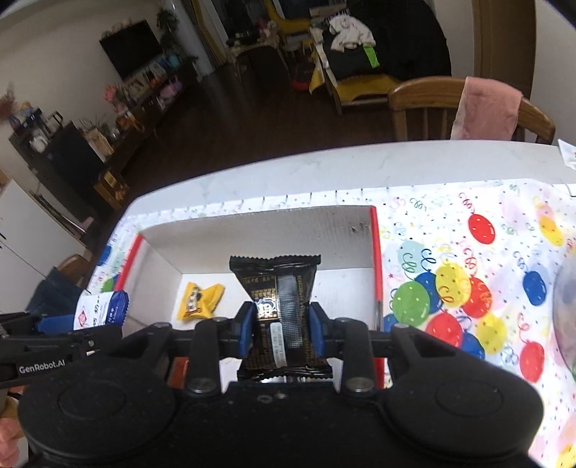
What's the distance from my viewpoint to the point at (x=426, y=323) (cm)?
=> 25
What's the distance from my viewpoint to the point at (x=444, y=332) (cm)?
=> 23
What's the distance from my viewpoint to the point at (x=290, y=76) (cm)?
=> 252
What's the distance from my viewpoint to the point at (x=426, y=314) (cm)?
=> 25
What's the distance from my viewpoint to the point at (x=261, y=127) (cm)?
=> 198
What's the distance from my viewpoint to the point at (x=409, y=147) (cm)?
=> 39
